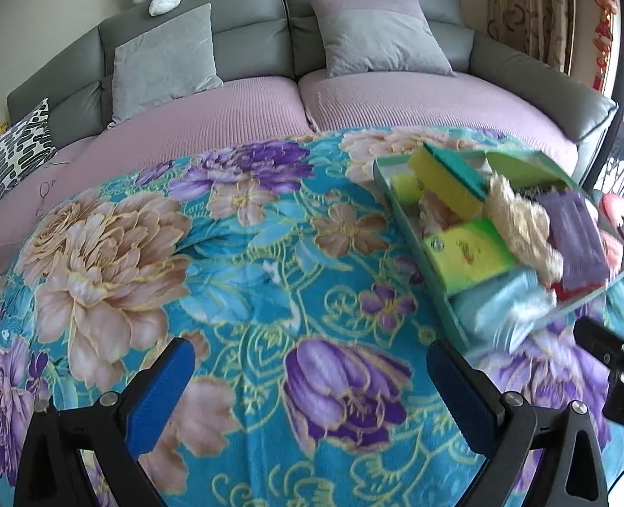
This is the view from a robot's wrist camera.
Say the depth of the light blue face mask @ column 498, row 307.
6.3 in
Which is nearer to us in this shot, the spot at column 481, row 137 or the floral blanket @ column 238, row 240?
the floral blanket @ column 238, row 240
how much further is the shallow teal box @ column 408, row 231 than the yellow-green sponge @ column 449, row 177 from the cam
1.2 in
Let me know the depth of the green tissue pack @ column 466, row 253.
7.1 in
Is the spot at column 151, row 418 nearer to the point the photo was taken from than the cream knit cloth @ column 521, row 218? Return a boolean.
true
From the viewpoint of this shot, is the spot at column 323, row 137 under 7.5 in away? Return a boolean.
false
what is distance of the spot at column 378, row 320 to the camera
8.1 in
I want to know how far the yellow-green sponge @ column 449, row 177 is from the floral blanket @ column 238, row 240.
8.1 in
